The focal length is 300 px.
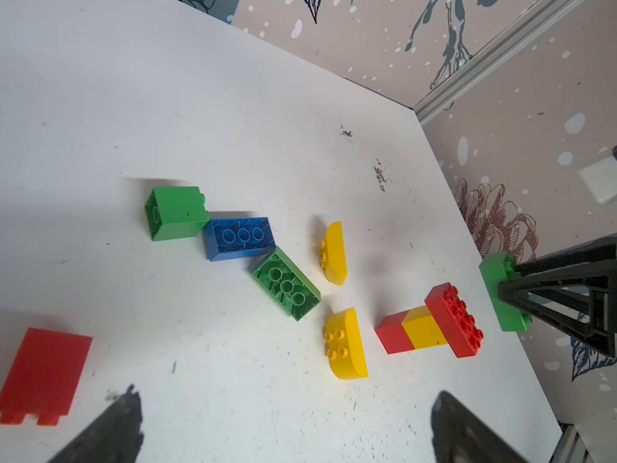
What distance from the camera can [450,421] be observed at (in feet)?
0.290

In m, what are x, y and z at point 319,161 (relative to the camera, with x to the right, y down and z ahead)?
(0.013, -0.095, 0.442)

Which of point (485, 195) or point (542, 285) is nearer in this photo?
point (542, 285)

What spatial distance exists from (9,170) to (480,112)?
0.859 m

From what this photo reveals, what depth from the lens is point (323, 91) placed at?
535 mm

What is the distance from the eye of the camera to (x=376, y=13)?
55.6 centimetres

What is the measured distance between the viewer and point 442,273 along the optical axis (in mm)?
546

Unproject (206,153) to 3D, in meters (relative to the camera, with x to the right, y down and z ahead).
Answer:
(-0.110, -0.078, 0.314)

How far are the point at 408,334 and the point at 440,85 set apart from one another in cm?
66.8

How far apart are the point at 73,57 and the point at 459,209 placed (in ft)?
2.606

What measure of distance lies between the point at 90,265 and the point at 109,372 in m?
0.072

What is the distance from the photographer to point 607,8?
59.9 cm

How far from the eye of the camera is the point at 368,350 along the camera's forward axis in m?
0.353

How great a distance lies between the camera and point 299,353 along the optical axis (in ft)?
0.953

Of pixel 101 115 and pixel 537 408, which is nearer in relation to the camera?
pixel 101 115

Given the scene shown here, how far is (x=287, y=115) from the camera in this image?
0.438 m

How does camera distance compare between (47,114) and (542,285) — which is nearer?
(47,114)

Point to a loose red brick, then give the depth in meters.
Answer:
(44, 375), 0.145 meters
